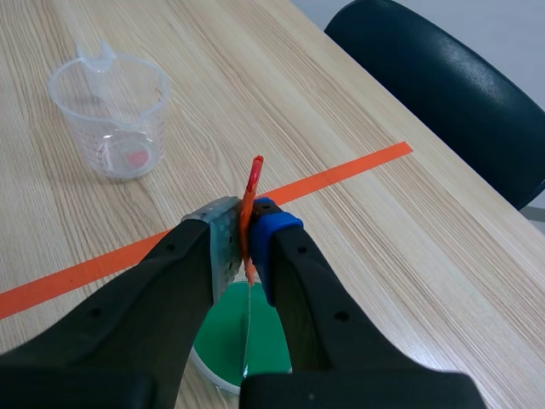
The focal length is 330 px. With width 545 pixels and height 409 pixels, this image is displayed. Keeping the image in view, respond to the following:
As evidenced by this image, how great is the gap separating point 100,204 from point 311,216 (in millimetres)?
204

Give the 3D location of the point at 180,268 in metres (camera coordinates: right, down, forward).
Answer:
(-0.025, 0.017, 0.084)

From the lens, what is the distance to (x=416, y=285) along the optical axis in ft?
1.084

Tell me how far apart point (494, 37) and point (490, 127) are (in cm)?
56.8

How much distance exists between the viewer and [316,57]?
1.762 ft

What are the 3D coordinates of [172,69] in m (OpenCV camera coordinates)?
(-0.141, -0.178, 0.443)

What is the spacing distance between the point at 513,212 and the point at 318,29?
0.433 meters

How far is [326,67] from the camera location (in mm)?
526

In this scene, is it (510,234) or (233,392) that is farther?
(510,234)

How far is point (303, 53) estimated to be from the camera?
0.537 metres

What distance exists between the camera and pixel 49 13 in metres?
0.457

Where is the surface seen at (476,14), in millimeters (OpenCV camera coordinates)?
(496, -468, 819)

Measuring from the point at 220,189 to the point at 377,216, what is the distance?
0.174m

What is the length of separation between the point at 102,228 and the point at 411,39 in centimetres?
53.0

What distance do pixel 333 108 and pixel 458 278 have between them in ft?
0.881

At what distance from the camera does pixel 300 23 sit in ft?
1.945

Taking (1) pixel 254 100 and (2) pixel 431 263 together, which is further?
(1) pixel 254 100

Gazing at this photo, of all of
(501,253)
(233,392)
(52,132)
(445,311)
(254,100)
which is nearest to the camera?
(233,392)

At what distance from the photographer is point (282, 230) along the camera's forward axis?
103 mm

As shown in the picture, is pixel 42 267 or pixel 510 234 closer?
pixel 42 267

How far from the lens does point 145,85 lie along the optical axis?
318 millimetres

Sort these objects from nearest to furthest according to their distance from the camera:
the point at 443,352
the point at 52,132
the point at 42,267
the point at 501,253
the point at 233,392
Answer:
the point at 233,392
the point at 42,267
the point at 443,352
the point at 52,132
the point at 501,253

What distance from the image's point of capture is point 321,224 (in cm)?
34.8
